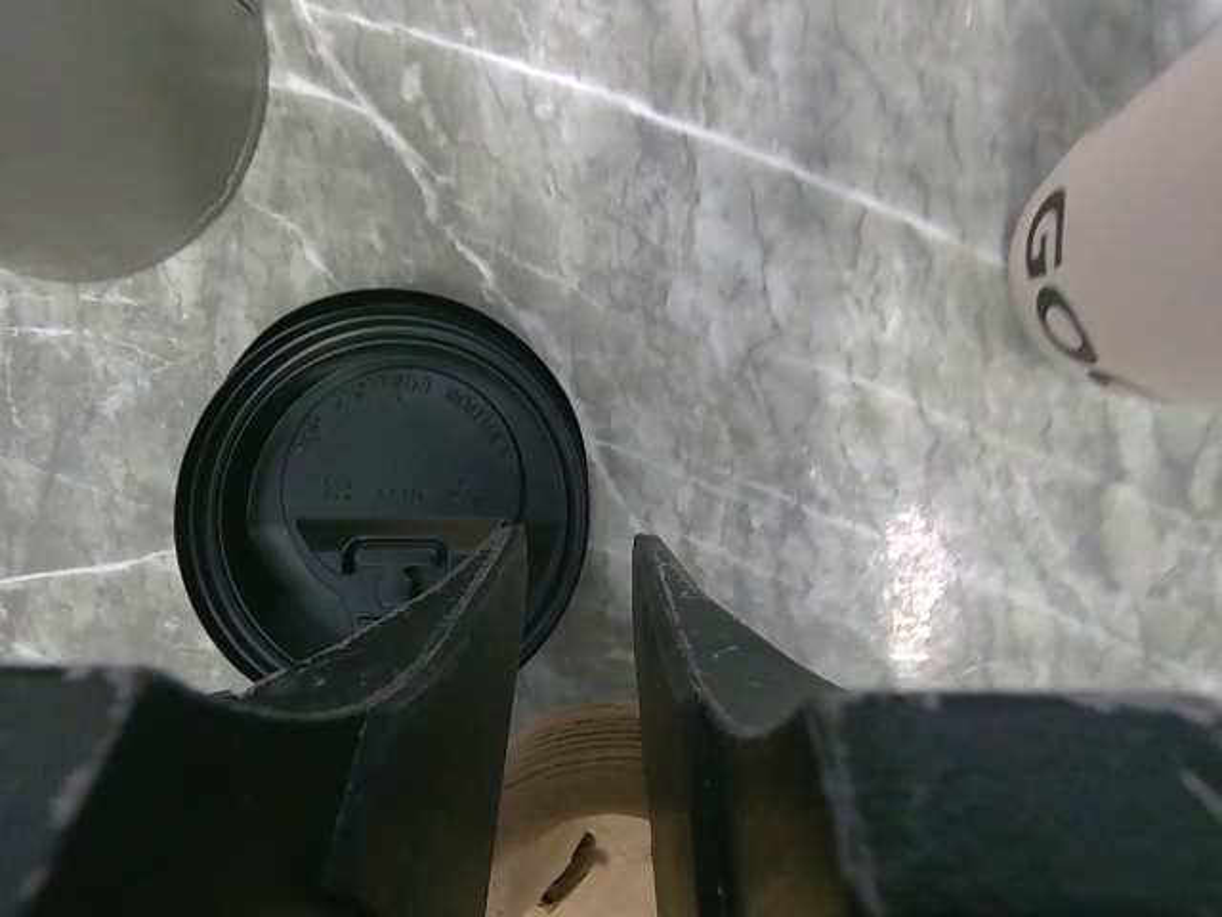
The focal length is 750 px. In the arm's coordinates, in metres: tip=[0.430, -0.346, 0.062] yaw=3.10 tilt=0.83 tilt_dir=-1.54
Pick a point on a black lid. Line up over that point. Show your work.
Black lid: pixel (388, 425)
Spot straight below the gripper: (594, 531)
Offset right in the image ≈ -0.047 m
Offset up in the image ≈ 0.025 m
Image right, in the arm's axes = (cos(yaw), sin(yaw)) = (cos(3.10), sin(3.10)) = (-0.999, 0.042)
Image up, in the arm's axes = (-sin(yaw), cos(yaw)) = (-0.042, -0.999)
Move = offset right · image right + offset up · image up = -0.047 · (-0.999, 0.042) + 0.025 · (-0.042, -0.999) = (0.046, -0.027) m
Goal = tip + move = (0.430, -0.346) + (0.046, -0.027) = (0.476, -0.373) m
Distance to move = √(0.046² + (-0.027)²) = 0.053 m
Lined up before the move (within 0.02 m)? 0.053 ≥ 0.02, so no
